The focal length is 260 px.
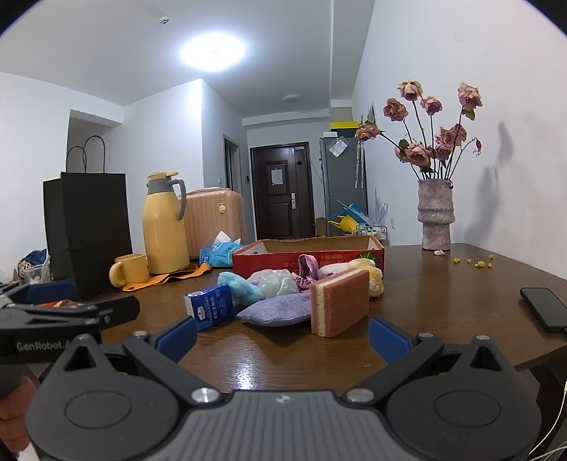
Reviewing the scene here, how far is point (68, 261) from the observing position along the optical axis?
482 millimetres

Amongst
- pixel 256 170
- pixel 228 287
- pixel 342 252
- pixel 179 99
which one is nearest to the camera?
pixel 228 287

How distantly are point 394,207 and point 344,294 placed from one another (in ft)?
6.406

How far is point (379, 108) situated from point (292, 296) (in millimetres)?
2283

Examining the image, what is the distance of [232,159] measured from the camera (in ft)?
13.900

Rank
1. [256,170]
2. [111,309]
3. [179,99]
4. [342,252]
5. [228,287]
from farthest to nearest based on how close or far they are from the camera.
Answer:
[256,170] → [179,99] → [342,252] → [228,287] → [111,309]

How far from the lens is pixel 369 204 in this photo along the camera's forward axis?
3.104 metres

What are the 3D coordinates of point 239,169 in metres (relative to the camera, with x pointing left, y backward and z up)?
(0.796, -4.429, 1.519)

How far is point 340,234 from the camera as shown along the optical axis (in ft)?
10.863

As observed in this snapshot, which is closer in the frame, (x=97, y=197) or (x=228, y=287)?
(x=228, y=287)

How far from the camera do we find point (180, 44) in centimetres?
186.8

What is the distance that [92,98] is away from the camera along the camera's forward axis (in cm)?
230.1

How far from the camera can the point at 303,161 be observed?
486.4 centimetres

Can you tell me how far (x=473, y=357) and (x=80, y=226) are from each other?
737 millimetres

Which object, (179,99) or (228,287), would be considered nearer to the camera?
(228,287)

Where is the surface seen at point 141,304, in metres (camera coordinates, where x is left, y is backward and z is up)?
(0.298, -0.489, -0.102)

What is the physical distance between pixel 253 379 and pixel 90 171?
14.492 feet

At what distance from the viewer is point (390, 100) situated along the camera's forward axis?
0.643 metres

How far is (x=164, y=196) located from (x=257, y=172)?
4.536 m

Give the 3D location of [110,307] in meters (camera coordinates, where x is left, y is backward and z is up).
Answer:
(0.112, -0.140, -0.033)

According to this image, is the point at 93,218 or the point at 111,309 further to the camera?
the point at 93,218

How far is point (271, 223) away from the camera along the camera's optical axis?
516.7 cm

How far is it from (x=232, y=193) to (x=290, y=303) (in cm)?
61.7
